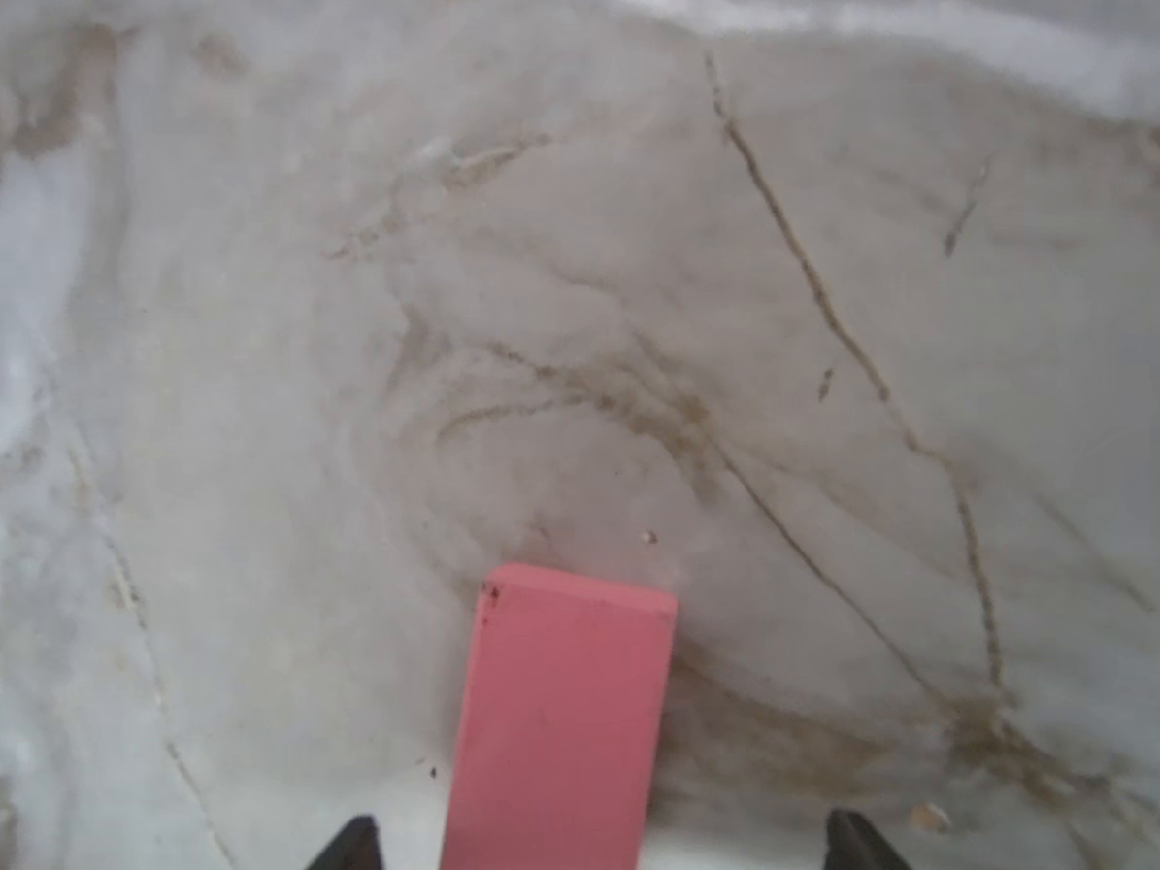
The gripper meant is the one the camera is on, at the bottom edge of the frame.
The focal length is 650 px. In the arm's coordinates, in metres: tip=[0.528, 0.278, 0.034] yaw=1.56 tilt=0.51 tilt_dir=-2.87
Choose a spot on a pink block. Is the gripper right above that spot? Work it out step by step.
Pink block: pixel (546, 806)
Where the gripper would land: (611, 851)
Gap right in the picture ≈ -0.008 m
Gap up in the picture ≈ 0.007 m
Picture right, in the arm's axes = (cos(yaw), sin(yaw)) = (cos(1.56), sin(1.56)) = (0.011, 1.000)
Picture up, in the arm's axes = (-sin(yaw), cos(yaw)) = (-1.000, 0.011)
Move = gap right × picture right + gap up × picture up = -0.008 × (0.011, 1.000) + 0.007 × (-1.000, 0.011) = (-0.007, -0.008) m
New position = tip + move = (0.528, 0.278) + (-0.007, -0.008) = (0.521, 0.270) m
Length of the move = √((-0.007)² + (-0.008)²) = 0.011 m
Lined up (within 0.02 m)? 0.011 < 0.02, so yes
